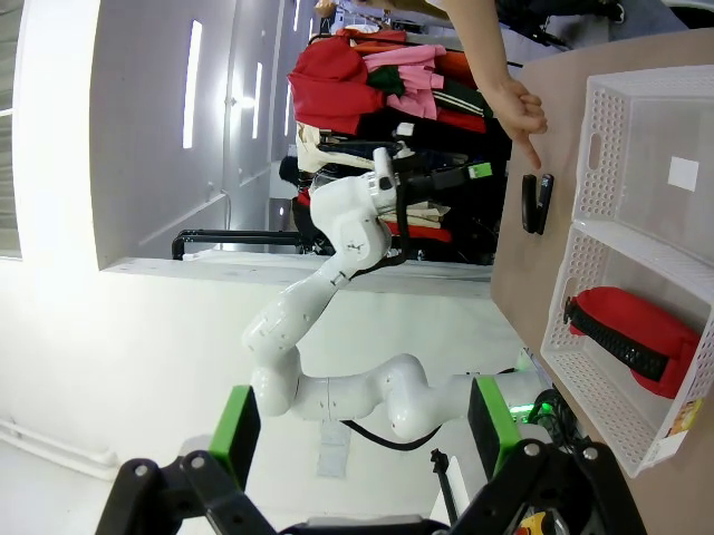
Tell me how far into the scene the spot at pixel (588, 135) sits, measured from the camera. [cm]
Depth: 47 cm.
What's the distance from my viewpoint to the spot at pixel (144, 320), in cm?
197 cm.
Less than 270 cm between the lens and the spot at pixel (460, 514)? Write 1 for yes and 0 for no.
1
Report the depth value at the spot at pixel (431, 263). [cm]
Its depth is about 226 cm.
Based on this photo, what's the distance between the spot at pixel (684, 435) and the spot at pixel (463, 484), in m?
Around 0.97 m.
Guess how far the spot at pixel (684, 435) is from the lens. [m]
The spot at pixel (684, 435) sits about 0.32 m away.
